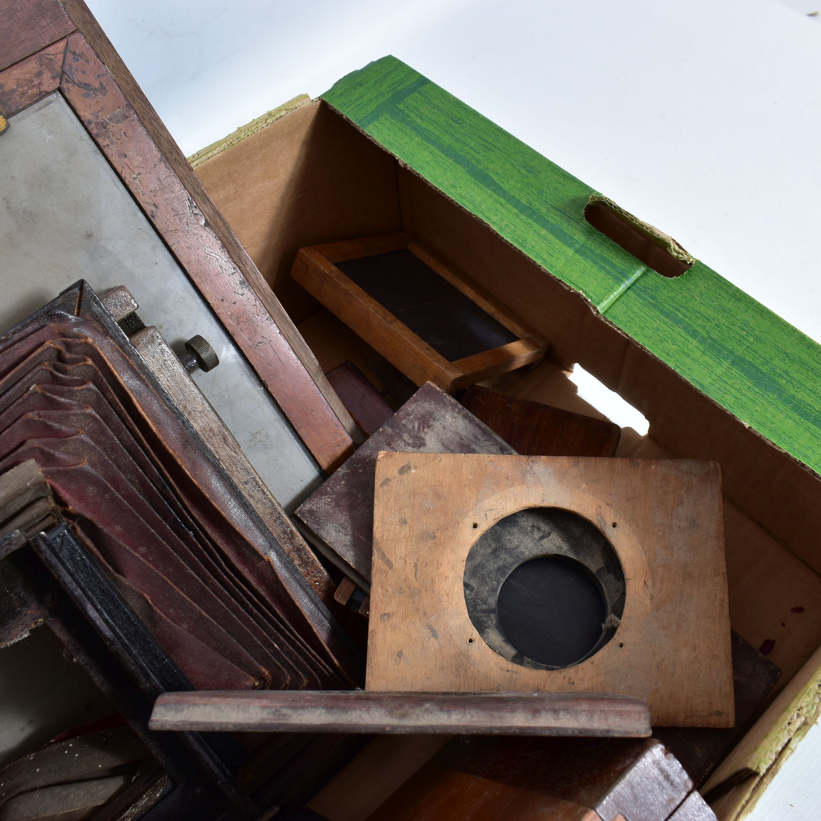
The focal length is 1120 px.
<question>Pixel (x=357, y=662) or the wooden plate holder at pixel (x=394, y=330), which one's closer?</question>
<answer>Pixel (x=357, y=662).</answer>
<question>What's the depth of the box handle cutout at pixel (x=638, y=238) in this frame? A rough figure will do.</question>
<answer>About 65 cm.</answer>
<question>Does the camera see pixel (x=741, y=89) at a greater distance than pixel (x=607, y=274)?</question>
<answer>Yep.</answer>
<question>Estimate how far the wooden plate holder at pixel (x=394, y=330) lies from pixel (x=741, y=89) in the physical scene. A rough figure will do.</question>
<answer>About 44 cm.</answer>
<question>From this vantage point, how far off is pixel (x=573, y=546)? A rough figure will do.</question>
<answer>About 63 cm.</answer>
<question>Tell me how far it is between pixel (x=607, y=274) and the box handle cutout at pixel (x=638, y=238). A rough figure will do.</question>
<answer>About 4 cm.</answer>
